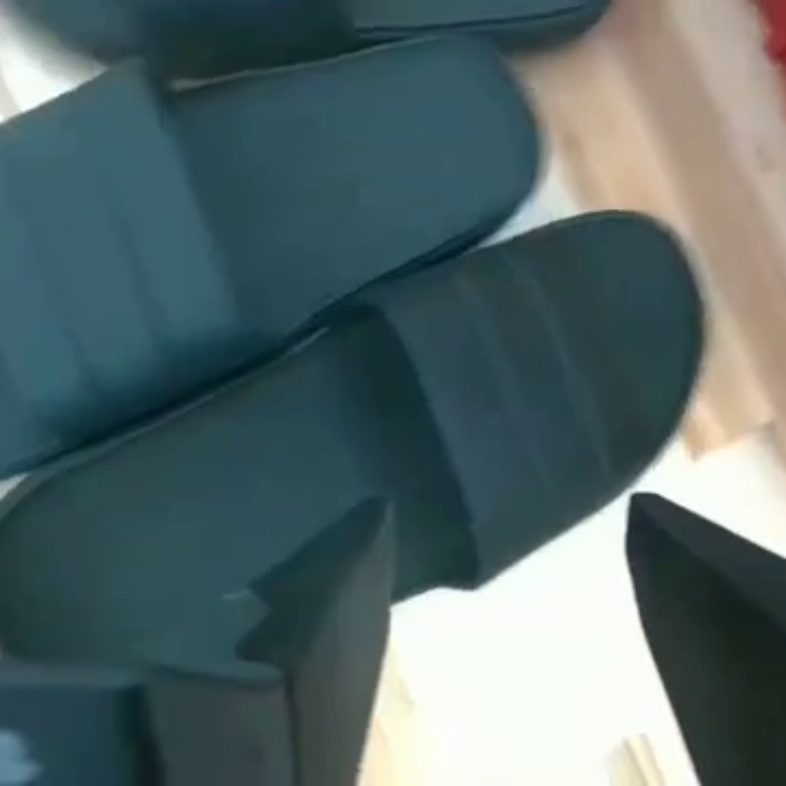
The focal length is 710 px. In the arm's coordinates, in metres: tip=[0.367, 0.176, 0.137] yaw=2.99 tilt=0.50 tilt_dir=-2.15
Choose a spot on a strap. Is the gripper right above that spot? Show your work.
Strap: at (73, 221)
Where the gripper would land: (379, 487)
Offset right in the image ≈ -0.091 m
Offset up in the image ≈ 0.072 m
Image right, in the arm's axes = (cos(yaw), sin(yaw)) = (cos(2.99), sin(2.99)) = (-0.989, 0.151)
Image up, in the arm's axes = (-sin(yaw), cos(yaw)) = (-0.151, -0.989)
Move = offset right · image right + offset up · image up = -0.091 · (-0.989, 0.151) + 0.072 · (-0.151, -0.989) = (0.079, -0.085) m
Goal = tip + move = (0.367, 0.176) + (0.079, -0.085) = (0.446, 0.091) m
Distance to move = √(0.079² + (-0.085)²) = 0.116 m
Lined up (within 0.02 m)? 0.116 ≥ 0.02, so no
